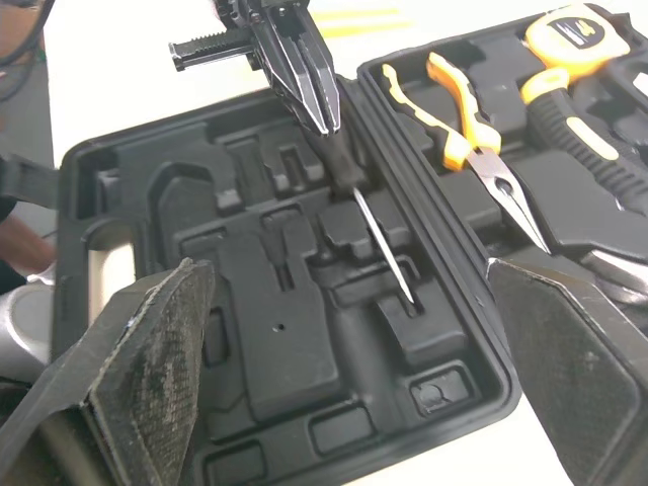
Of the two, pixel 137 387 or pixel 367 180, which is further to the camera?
pixel 367 180

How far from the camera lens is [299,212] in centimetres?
23.0

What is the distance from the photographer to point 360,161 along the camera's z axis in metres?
0.24

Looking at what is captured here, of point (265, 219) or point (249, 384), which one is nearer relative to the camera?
point (249, 384)

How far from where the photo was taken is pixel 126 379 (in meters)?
0.06

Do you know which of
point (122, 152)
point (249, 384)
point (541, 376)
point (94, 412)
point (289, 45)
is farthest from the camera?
point (122, 152)

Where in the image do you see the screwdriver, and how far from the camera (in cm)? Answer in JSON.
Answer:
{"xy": [385, 248], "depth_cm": 20.4}

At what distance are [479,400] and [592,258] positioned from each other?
0.312ft

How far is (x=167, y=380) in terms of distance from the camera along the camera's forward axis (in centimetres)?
6.8

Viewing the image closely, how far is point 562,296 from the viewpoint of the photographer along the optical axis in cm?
7.1

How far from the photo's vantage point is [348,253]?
0.21m

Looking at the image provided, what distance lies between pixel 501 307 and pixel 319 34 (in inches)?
7.33

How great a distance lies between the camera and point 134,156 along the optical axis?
0.26 meters

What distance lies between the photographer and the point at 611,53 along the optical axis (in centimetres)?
25.8

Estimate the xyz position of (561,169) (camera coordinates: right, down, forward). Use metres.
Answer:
(0.133, -0.043, 0.222)

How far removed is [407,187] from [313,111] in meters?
0.07

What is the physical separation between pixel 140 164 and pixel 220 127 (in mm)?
58

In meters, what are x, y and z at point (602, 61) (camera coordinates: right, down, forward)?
(0.184, -0.122, 0.259)
